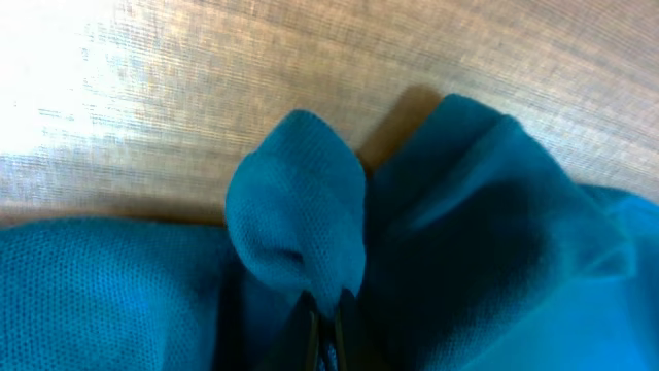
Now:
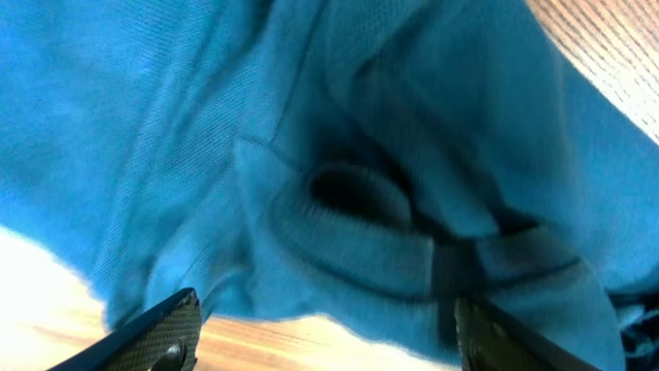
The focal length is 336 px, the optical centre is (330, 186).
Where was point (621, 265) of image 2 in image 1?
out of view
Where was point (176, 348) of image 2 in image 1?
on the gripper
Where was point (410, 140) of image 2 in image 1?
out of view
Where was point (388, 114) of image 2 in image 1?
out of view
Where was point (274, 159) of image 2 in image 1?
out of view
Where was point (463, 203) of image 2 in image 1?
out of view
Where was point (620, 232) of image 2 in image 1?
out of view
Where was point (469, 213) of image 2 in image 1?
out of view
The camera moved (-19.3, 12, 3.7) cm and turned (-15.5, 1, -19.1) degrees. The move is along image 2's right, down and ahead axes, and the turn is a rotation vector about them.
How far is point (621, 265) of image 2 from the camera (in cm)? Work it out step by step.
In image 1: out of view, so can't triangulate
Estimated depth ≈ 20.4 cm
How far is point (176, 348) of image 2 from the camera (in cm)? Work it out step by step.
In image 1: it moves with the camera, so can't triangulate
Estimated depth ≈ 8.2 cm
